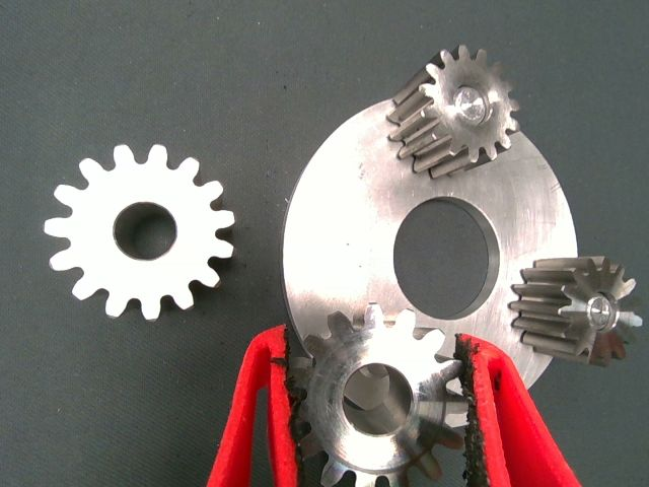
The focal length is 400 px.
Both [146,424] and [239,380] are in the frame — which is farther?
[146,424]

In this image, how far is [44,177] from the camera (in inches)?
5.28

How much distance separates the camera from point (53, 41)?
0.137 meters

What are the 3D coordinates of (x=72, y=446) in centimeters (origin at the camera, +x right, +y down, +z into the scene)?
(-8.8, 6.7, 13.3)

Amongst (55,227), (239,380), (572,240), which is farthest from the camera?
(572,240)

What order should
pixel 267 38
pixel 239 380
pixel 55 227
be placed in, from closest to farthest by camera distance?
pixel 239 380 < pixel 55 227 < pixel 267 38

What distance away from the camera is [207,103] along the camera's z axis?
0.151 m

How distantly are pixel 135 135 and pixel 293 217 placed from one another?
6.5cm

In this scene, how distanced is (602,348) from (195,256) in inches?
5.99

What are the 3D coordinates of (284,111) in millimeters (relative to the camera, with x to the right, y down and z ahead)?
(-19, -55, 159)

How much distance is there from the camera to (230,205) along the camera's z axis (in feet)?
0.497

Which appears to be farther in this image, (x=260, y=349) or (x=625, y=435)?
(x=625, y=435)

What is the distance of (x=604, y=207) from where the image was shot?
0.204m

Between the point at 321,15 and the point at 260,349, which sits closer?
the point at 260,349

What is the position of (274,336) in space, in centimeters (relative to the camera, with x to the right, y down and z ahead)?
(-1.3, 1.9, 8.8)

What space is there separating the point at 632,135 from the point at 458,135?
14.2cm

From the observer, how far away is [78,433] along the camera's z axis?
13.3 cm

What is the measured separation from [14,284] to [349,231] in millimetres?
116

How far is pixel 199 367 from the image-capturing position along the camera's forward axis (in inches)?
5.70

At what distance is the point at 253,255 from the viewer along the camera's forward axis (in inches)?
6.02

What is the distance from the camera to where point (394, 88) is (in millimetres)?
173

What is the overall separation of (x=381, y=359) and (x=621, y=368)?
190 millimetres

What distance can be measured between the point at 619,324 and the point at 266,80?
0.167 m
